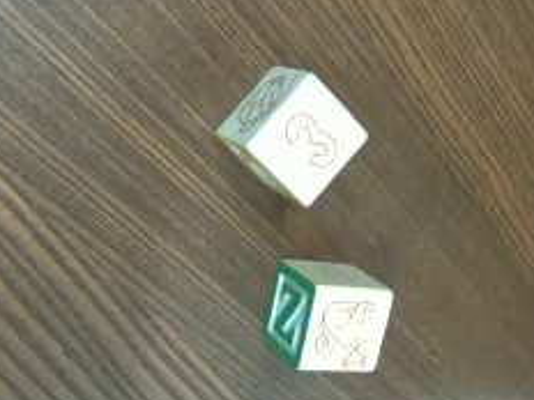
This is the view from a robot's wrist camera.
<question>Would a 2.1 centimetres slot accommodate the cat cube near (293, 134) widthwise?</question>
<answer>no</answer>
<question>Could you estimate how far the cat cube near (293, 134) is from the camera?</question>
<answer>8.8 inches</answer>
